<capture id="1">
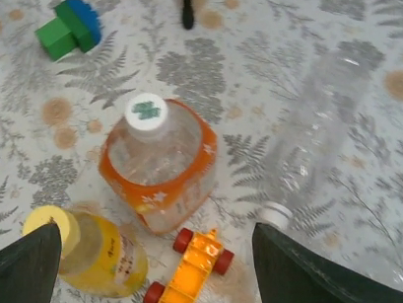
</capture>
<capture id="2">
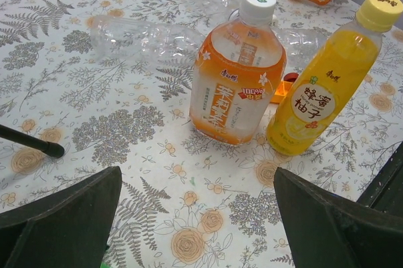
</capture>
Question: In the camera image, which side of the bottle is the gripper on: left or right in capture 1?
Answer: right

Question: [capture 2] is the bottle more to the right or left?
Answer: right

